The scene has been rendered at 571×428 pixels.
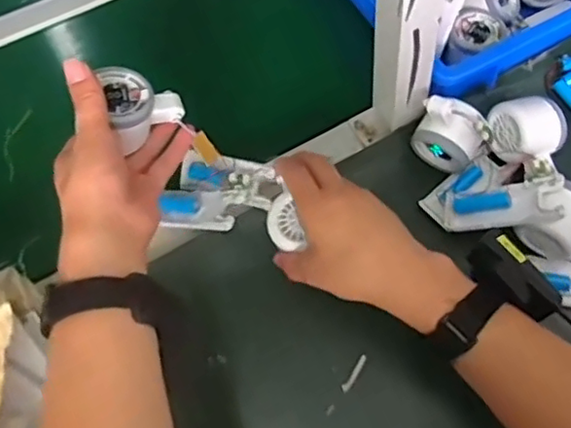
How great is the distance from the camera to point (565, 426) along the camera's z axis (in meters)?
0.399

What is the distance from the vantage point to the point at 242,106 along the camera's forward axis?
140.3cm

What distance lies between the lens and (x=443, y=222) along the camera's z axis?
1.793 ft

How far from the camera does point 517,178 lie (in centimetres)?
51.0

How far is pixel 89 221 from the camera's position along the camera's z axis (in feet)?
1.340

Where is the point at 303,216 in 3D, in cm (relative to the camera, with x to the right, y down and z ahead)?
(1.6, -0.2, 47.3)

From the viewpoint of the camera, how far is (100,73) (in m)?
0.486

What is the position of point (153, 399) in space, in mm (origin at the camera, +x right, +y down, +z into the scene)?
(-74, 102, 378)

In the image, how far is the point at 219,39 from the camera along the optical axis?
54.97 inches

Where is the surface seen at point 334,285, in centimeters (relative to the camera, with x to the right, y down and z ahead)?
(3.9, 4.9, 46.2)

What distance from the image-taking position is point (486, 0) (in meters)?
0.578

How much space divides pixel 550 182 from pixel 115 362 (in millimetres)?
363

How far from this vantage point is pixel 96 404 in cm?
35.6
